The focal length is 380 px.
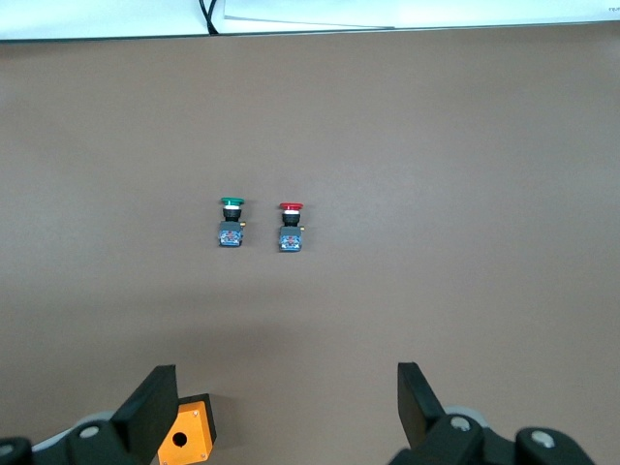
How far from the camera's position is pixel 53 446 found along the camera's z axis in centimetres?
10.6

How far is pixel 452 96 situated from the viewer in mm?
638

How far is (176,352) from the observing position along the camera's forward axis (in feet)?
2.048

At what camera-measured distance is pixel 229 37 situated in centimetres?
62.7

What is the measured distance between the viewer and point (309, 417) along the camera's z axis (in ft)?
2.070

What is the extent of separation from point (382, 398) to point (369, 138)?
443mm

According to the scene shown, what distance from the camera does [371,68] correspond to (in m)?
0.634

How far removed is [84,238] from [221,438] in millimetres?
405

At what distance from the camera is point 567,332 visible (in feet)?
2.110

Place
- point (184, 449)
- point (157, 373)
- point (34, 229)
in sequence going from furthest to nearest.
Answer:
point (34, 229), point (184, 449), point (157, 373)

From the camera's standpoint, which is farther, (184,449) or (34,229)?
(34,229)

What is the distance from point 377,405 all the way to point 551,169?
1.659ft

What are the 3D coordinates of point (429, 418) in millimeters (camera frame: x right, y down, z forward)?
(36, 56, 113)

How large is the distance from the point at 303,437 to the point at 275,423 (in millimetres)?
53

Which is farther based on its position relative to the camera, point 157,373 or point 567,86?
point 567,86

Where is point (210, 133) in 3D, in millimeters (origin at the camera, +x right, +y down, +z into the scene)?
(-170, -169, 627)

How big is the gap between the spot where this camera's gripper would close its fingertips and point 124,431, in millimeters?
69

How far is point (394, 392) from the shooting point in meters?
0.636

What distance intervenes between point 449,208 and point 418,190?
6.2 centimetres

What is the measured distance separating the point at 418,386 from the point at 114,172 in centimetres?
63.5

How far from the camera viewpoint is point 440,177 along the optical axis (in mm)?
638

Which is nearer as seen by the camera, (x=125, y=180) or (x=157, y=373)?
(x=157, y=373)

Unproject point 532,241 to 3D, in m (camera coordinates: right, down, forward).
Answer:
(0.380, 0.013, 0.643)

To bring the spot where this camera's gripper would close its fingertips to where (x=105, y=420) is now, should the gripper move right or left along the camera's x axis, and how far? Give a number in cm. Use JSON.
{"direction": "left", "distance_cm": 5.3}

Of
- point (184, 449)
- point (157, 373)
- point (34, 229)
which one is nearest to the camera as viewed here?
point (157, 373)

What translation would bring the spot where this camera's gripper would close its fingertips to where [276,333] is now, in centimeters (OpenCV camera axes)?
(-4.9, 10.8, 46.6)

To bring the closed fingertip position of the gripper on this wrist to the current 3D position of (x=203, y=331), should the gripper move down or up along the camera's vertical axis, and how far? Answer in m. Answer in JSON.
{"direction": "down", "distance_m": 0.104}
